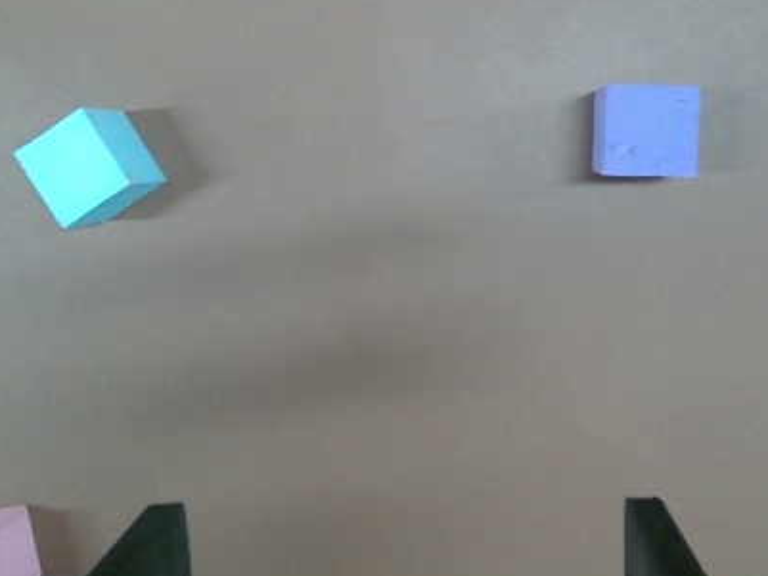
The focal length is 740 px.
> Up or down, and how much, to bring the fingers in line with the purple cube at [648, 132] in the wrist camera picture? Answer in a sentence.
Nudge it 0.092 m up.
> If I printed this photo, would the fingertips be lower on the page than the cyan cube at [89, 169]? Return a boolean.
True.
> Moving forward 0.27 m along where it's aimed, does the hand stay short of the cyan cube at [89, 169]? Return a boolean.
True
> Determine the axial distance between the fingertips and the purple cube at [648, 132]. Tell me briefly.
0.330 m forward.
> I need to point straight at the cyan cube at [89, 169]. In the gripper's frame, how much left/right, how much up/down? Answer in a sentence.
It's 0.236 m left and 0.068 m up in the gripper's frame.
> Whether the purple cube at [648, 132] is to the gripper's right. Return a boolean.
True
